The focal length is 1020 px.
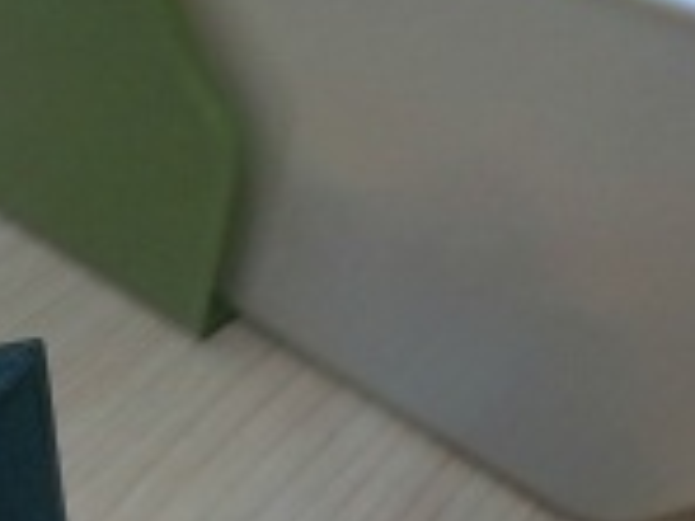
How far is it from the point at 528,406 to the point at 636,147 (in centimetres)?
6.4

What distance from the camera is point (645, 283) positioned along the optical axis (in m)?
0.132

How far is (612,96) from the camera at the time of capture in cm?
11.7

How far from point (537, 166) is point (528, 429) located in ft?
0.198

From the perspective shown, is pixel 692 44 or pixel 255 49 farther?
pixel 255 49

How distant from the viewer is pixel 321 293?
7.60 inches

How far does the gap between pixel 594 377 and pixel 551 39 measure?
0.187 feet

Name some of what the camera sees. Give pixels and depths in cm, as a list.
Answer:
- tray wall [523,190]: 13.8 cm

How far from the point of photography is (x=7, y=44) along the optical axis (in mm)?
203

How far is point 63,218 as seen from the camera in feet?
0.783

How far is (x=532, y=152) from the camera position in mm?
132

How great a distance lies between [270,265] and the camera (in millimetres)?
199

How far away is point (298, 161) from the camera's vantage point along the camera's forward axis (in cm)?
17.0

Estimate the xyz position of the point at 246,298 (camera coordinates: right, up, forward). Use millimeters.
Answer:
(-20, -8, 216)

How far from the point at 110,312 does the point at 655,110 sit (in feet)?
0.512

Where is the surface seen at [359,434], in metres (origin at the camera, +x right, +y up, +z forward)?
(0.003, -0.036, 0.207)

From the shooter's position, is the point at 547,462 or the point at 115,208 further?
the point at 115,208

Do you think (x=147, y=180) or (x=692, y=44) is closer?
(x=692, y=44)
